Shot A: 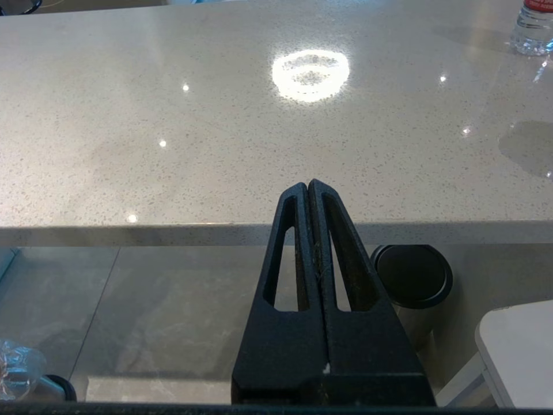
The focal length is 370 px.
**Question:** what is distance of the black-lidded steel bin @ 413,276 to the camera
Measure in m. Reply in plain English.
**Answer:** The depth of the black-lidded steel bin @ 413,276 is 0.892m.

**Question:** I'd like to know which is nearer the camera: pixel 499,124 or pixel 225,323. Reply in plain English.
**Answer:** Of pixel 499,124 and pixel 225,323, the shallower in depth is pixel 499,124.

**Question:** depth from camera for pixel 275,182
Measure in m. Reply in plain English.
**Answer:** The z-distance from the camera to pixel 275,182 is 0.400m.

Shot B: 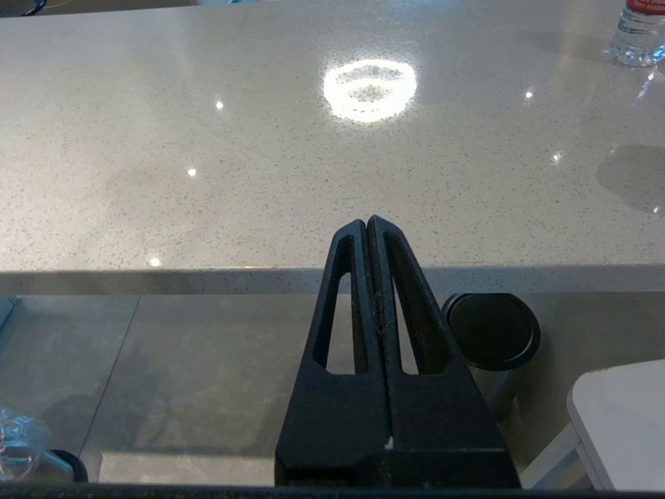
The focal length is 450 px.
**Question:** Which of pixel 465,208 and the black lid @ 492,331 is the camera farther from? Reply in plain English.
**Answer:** Measured from the camera, the farther of pixel 465,208 and the black lid @ 492,331 is the black lid @ 492,331.

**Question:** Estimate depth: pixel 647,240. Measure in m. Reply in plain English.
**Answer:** As far as I can tell, pixel 647,240 is 0.359m from the camera.

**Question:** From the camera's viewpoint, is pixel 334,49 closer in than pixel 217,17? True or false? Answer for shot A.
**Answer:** true

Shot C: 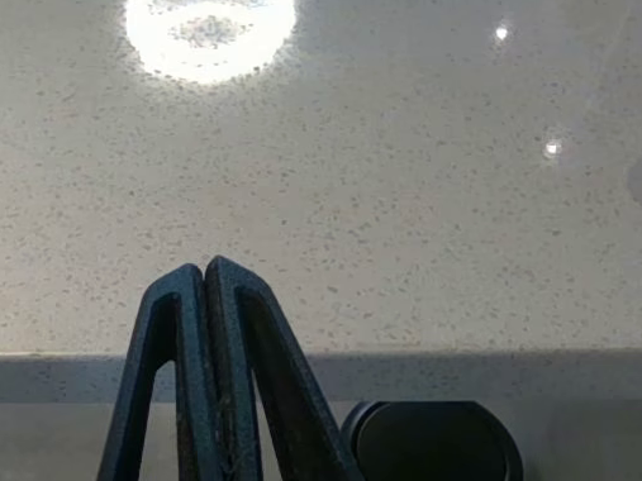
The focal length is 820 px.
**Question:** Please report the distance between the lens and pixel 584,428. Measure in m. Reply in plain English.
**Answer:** Looking through the camera, pixel 584,428 is about 0.855m away.

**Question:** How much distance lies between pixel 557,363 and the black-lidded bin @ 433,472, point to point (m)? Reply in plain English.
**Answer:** The straight-line distance between pixel 557,363 and the black-lidded bin @ 433,472 is 0.576m.

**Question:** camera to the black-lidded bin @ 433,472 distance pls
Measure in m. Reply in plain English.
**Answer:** In camera coordinates, the black-lidded bin @ 433,472 has a depth of 0.918m.

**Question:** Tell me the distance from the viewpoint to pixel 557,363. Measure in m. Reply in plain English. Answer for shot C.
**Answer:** Seen from the camera, pixel 557,363 lies at a depth of 0.379m.

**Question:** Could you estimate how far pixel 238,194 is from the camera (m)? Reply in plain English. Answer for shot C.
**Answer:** Pixel 238,194 lies at roughly 0.429m from the camera.

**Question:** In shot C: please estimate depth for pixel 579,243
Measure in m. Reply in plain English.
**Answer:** Pixel 579,243 lies at roughly 0.424m from the camera.

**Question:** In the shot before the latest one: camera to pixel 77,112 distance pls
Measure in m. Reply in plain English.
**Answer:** Pixel 77,112 appears at a camera distance of 0.558m.

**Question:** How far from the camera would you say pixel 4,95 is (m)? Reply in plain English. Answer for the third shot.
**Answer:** From the lens, pixel 4,95 is about 0.481m away.

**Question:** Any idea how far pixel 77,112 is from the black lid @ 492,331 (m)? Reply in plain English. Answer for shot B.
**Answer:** The 3D distance between pixel 77,112 and the black lid @ 492,331 comes to 0.806m.

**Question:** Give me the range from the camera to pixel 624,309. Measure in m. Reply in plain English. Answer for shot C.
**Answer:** Seen from the camera, pixel 624,309 lies at a depth of 0.395m.

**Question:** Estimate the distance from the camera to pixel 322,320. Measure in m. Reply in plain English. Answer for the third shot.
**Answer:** The estimated depth of pixel 322,320 from the camera is 0.372m.

